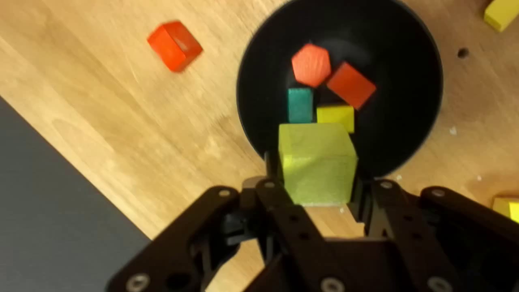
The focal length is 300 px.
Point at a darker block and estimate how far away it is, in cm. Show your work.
Pixel: (351, 85)
Endpoints: (334, 73), (368, 99)
Apparent span = √((368 − 334)² + (99 − 73)²) = 43 px
Real span ≈ 4.0 cm
Distance = focal length × real span / apparent span = 300 × 4.0 / 43 = 27.9 cm
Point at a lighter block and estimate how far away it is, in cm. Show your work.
Pixel: (311, 65)
Endpoints: (292, 58), (331, 72)
Apparent span = √((331 − 292)² + (72 − 58)²) = 41 px
Real span ≈ 3.9 cm
Distance = focal length × real span / apparent span = 300 × 3.9 / 41 = 28.5 cm
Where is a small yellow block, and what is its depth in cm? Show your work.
Pixel: (336, 114)
Endpoints: (316, 119), (354, 119)
Apparent span = 354 − 316 = 38 px
Real span ≈ 3.6 cm
Distance = focal length × real span / apparent span = 300 × 3.6 / 38 = 28.4 cm
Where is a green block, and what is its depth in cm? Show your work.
Pixel: (300, 106)
Endpoints: (287, 106), (313, 105)
Apparent span = √((313 − 287)² + (106 − 105)²) = 26 px
Real span ≈ 2.5 cm
Distance = focal length × real span / apparent span = 300 × 2.5 / 26 = 28.8 cm
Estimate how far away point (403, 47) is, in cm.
26.0
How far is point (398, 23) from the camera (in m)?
0.24
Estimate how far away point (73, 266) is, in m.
0.63
